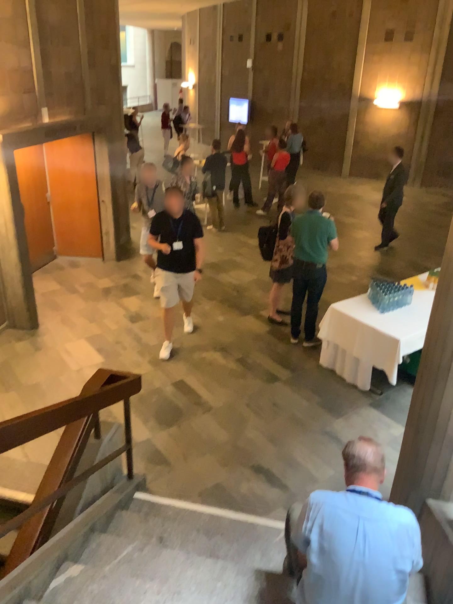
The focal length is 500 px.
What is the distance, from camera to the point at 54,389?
4.69m

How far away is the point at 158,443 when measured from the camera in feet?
14.2

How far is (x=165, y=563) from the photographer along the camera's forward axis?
280 cm

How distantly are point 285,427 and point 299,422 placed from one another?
6.4 inches

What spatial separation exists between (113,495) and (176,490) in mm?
621

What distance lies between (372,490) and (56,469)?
5.43 feet

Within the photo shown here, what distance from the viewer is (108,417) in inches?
148

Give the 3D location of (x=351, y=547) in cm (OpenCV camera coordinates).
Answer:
(51, 102, 203)

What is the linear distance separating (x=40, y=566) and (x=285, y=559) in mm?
1208

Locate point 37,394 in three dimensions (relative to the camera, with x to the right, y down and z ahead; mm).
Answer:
(-1719, 902, 4602)

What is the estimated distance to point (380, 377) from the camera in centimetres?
498

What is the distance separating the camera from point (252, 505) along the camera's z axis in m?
3.72

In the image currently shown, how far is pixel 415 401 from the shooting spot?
10.1 feet

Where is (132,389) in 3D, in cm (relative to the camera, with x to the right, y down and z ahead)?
(-63, 63, 339)

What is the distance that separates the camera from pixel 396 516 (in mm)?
2104

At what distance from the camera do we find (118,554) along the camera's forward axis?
9.29 feet
